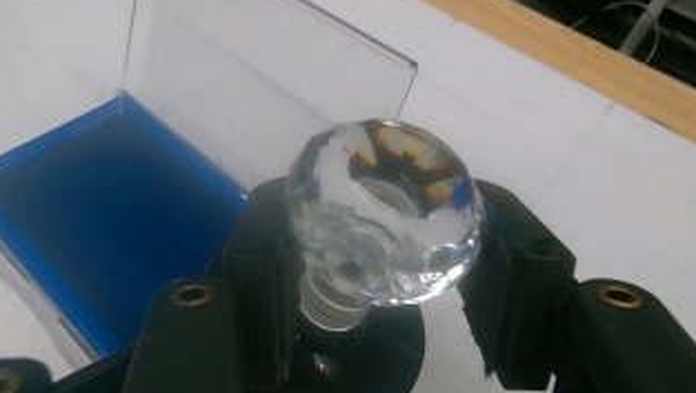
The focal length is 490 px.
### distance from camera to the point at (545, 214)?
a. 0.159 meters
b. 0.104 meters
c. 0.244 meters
c

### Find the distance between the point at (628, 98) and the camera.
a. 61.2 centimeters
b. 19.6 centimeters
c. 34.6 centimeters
c

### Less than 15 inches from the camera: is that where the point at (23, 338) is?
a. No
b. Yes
b

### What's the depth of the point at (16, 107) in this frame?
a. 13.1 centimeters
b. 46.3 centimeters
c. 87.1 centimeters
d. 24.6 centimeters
d

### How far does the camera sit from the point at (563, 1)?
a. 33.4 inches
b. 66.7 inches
b

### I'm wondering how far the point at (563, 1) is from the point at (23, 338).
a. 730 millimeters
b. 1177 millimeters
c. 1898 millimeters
c

